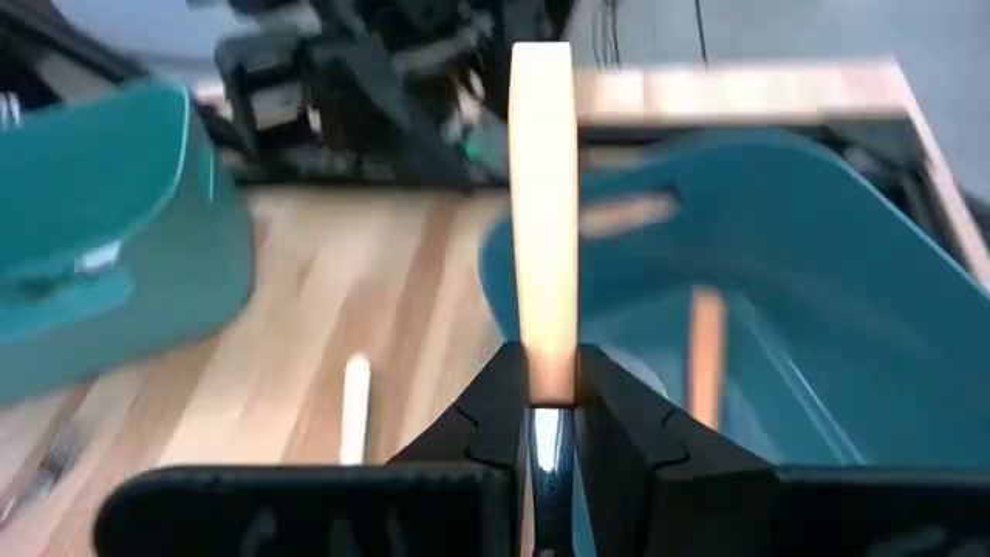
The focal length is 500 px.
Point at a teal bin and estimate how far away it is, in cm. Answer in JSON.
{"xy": [129, 257], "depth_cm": 29.5}
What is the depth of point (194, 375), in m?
0.371
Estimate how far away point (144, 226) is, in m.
0.292
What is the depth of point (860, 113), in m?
0.428
